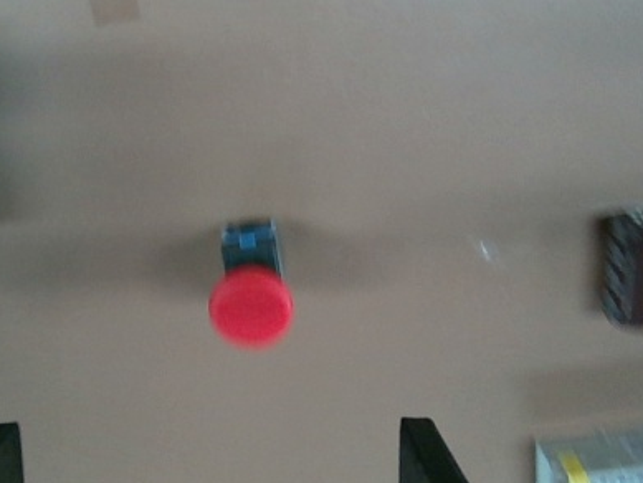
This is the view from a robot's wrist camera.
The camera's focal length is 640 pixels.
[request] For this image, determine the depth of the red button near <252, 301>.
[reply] Roughly 291 mm from the viewpoint.
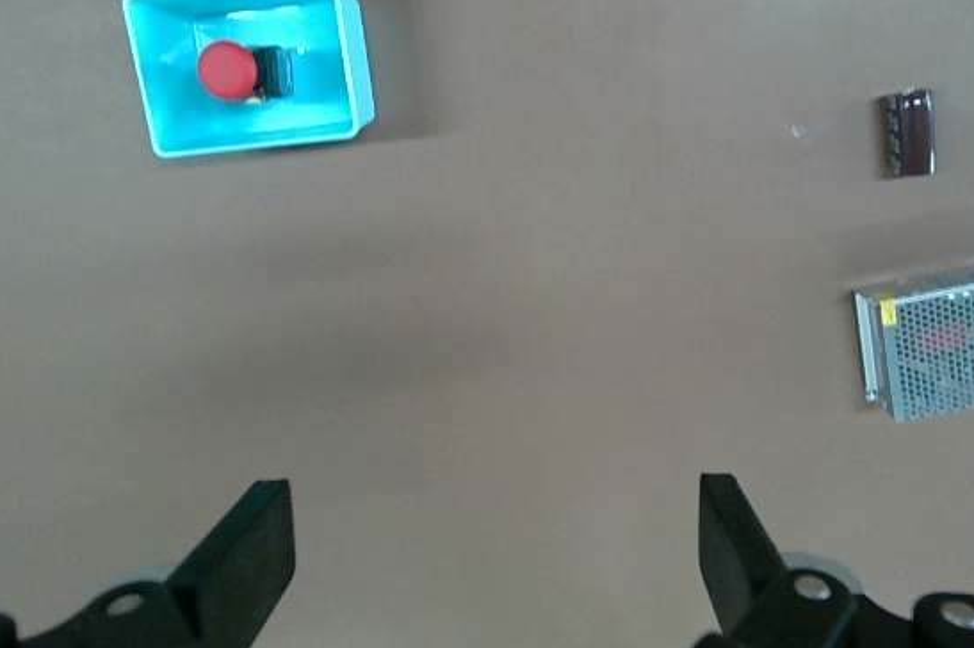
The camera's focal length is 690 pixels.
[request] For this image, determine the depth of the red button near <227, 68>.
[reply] Roughly 446 mm from the viewpoint.
